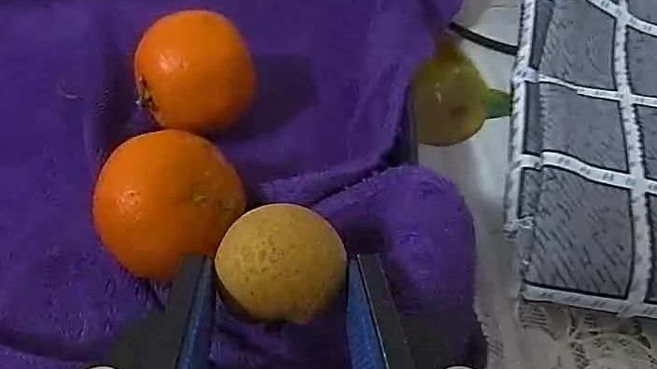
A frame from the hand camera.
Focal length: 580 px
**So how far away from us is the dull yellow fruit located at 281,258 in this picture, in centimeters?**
11.0 centimeters

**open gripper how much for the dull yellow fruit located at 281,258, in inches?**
1.0 inches

